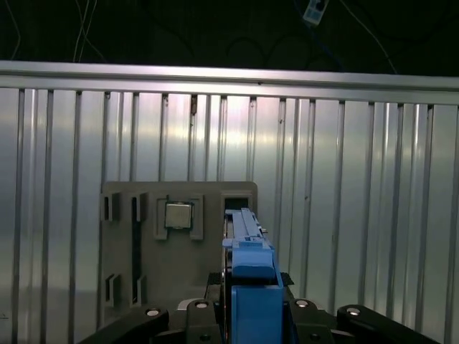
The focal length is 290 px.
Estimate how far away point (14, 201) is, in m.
0.39
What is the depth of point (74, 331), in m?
0.39
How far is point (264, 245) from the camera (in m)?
0.13
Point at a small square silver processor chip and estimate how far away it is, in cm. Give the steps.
Position in the image: (179, 214)
Opposite edges: (166, 215), (192, 216)
Size in the image = sqrt((192 - 166)**2 + (216 - 215)**2) = 26 px
Real size ~ 3.3 cm
Depth = focal length * real size / size in the image = 290 * 3.3 / 26 = 36.8 cm
